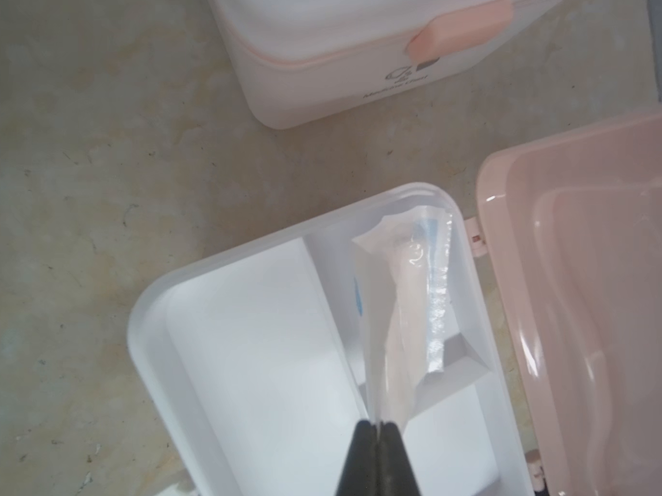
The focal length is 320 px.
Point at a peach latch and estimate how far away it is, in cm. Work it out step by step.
Position in the image: (466, 28)
Endpoints: (407, 46), (512, 13)
Span in the image = √((512 - 407)² + (46 - 13)²) = 110 px
Physical span ≈ 5.0 cm
Depth = focal length · physical span / span in the image = 320 · 5.0 / 110 = 14.5 cm
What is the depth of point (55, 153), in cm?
21.5
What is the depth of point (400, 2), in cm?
12.3
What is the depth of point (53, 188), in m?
0.217
